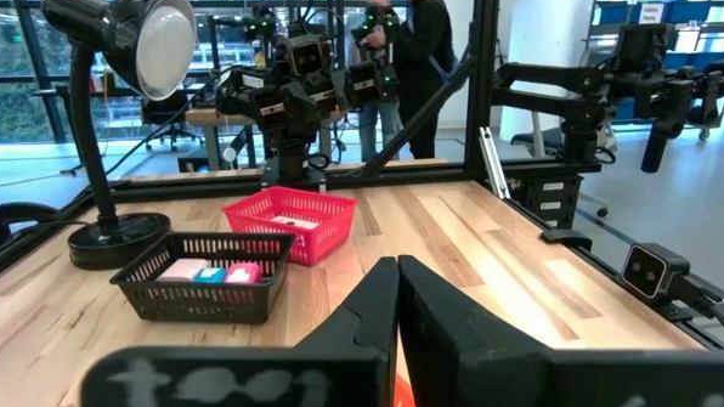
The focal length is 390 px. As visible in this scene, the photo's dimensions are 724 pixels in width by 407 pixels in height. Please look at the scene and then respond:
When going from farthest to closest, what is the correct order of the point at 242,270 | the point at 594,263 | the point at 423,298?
the point at 594,263 → the point at 242,270 → the point at 423,298

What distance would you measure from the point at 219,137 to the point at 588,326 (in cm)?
213.4

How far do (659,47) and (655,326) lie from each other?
2.154 ft

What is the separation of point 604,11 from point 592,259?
4381 millimetres

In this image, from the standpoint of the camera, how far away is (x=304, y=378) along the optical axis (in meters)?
0.035

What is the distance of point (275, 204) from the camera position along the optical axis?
0.581 meters

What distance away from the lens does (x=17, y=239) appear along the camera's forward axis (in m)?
0.551

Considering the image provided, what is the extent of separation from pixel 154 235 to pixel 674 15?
5.134m

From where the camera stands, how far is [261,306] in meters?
0.375

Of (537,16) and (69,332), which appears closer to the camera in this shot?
(69,332)

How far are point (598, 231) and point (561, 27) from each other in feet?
6.527

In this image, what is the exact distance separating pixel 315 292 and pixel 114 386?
1.356ft

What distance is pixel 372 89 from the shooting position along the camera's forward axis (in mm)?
600

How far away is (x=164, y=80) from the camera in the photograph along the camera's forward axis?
1.567 ft

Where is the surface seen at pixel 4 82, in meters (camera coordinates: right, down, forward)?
(-3.310, -1.124, 3.623)

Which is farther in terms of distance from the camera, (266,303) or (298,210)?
(298,210)

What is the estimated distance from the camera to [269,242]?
0.454 meters

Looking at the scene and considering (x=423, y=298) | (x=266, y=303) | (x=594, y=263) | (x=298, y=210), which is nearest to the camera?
(x=423, y=298)

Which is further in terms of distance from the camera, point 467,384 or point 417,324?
point 417,324

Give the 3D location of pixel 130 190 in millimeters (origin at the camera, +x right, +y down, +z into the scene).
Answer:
(-439, -25, 744)

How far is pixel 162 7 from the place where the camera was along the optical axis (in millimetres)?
434

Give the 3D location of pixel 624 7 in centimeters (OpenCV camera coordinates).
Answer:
(258.5, -192.4, 382.5)

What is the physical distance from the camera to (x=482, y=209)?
661 mm
